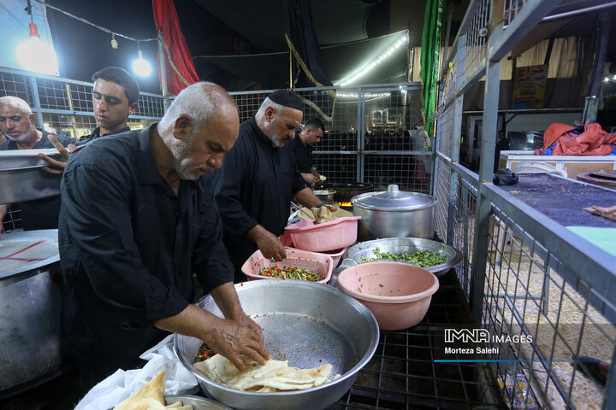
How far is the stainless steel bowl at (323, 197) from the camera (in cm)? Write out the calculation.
Edge pixels: (313, 191), (335, 193)
Physical size ≈ 29.8 cm
Size in pixels = sqrt((335 - 313)^2 + (193 - 191)^2) = 22 px
Focal length ≈ 330 px
Depth = focal length * physical size / size in pixels = 330 * 29.8 / 22 = 447.0 cm
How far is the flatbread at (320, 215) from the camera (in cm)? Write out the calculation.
Edge pixels: (313, 216), (332, 212)
Physical size ≈ 15.2 cm
Size in pixels = sqrt((332 - 313)^2 + (216 - 212)^2) = 19 px
Depth = focal length * physical size / size in pixels = 330 * 15.2 / 19 = 264.0 cm
